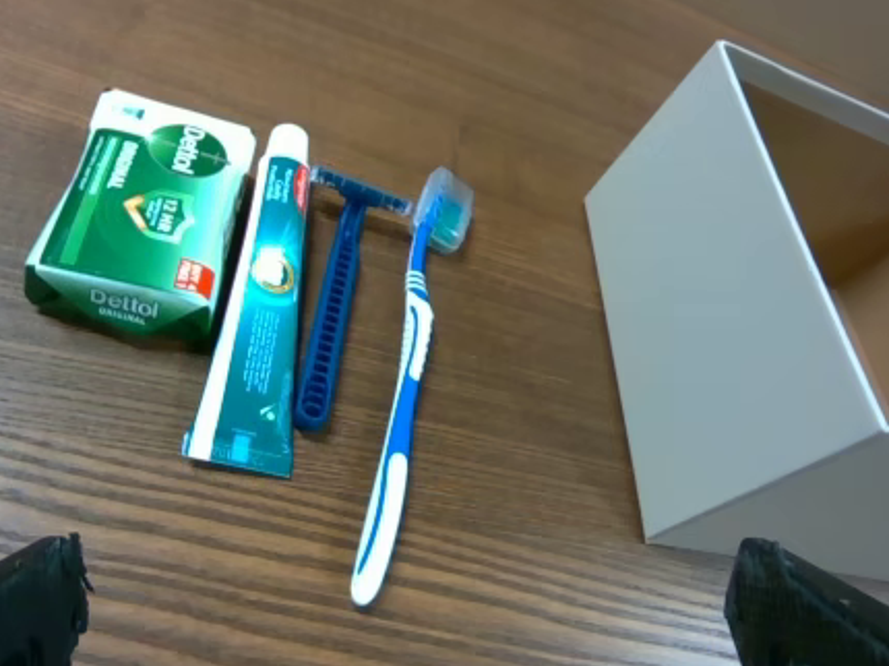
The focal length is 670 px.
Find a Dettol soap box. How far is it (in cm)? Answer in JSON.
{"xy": [127, 257], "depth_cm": 20.5}
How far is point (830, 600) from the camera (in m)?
0.073
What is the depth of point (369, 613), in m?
0.203
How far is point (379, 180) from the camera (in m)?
0.309
